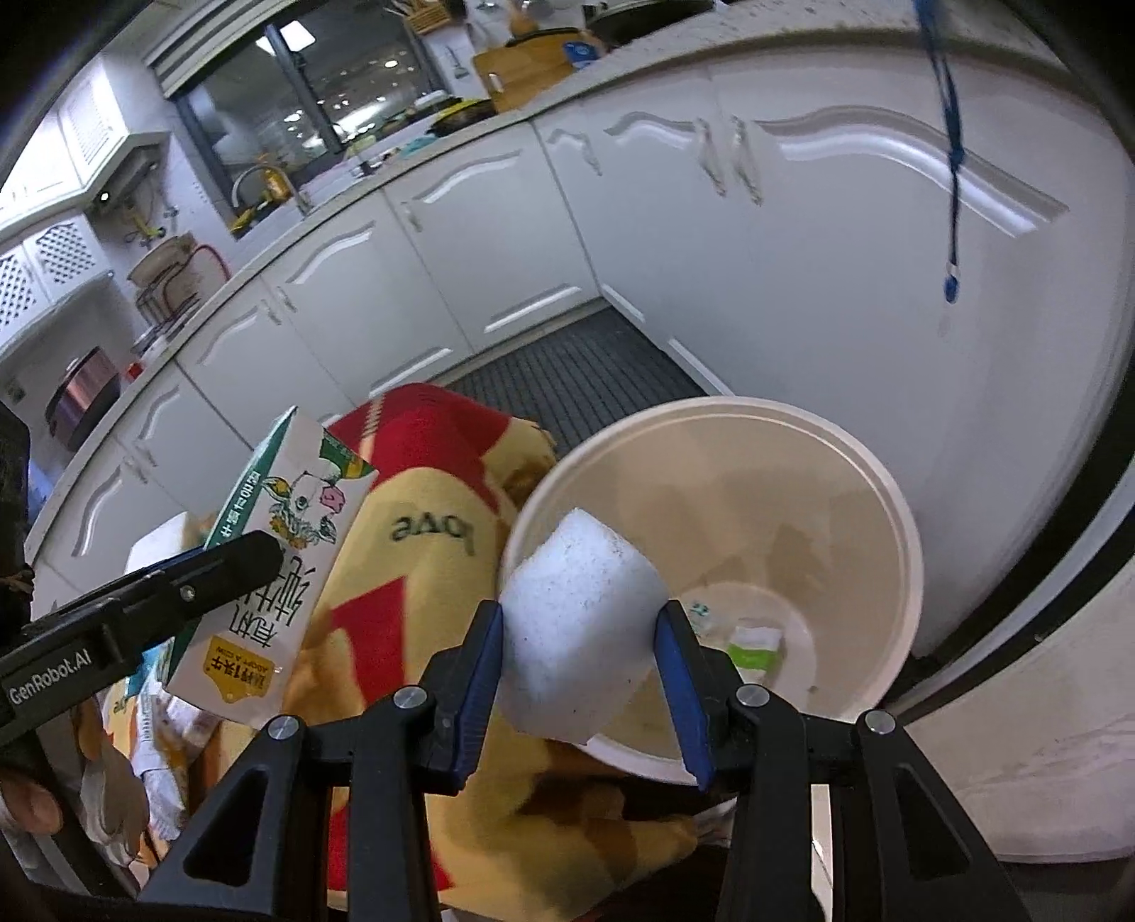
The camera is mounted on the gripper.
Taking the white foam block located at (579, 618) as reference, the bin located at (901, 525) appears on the right side in the photo.
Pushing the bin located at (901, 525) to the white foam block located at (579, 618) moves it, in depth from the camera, closer
